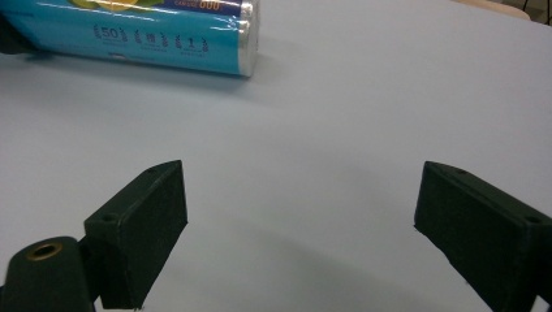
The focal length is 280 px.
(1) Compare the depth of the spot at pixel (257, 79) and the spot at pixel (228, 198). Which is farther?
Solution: The spot at pixel (257, 79).
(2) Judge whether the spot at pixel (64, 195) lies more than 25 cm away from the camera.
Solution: No.
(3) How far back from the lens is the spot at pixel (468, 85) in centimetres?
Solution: About 24.1 cm.
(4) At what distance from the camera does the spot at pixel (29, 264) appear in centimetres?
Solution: About 5.4 cm.
